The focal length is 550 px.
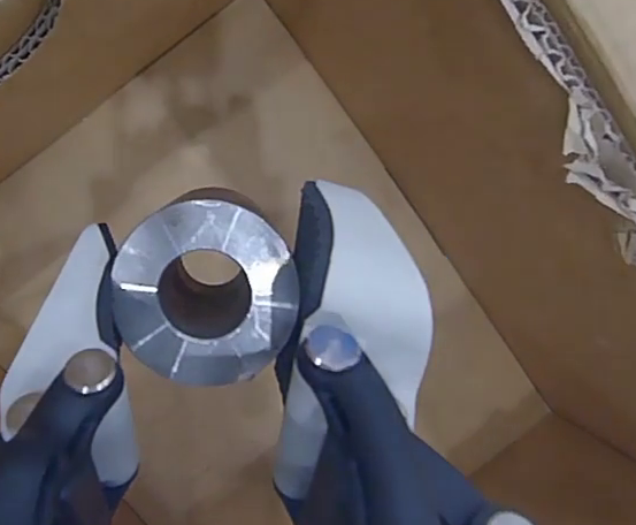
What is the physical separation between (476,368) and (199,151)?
196mm

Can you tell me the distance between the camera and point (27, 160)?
24.2 centimetres

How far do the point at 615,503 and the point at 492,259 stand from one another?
125mm

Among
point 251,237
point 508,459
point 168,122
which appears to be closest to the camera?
point 251,237

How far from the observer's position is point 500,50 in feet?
0.500

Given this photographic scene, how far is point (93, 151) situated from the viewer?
256 mm

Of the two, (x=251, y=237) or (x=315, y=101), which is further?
(x=315, y=101)

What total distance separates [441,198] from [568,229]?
3.13 inches

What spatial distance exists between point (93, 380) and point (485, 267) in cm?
22.5

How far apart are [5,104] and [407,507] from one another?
0.151 metres

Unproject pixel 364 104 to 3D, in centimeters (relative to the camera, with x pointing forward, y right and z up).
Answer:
(25.7, 2.0, 6.9)

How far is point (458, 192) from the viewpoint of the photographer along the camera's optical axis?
0.245 metres

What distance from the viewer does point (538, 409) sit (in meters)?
0.349

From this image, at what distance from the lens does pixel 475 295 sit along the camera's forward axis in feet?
1.059

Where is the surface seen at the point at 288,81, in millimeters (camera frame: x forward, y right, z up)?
(275, -16, 87)

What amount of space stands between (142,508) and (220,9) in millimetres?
261

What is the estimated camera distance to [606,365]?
243 mm

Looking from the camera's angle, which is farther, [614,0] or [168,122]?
[168,122]

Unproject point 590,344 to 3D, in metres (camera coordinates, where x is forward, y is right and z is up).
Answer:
(0.243, 0.107, -0.034)

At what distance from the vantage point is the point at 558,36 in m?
0.141

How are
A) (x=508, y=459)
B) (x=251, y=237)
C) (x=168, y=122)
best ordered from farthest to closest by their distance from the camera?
(x=508, y=459) → (x=168, y=122) → (x=251, y=237)

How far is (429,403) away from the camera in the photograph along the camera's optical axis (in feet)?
1.084

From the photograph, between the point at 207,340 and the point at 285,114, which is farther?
the point at 285,114
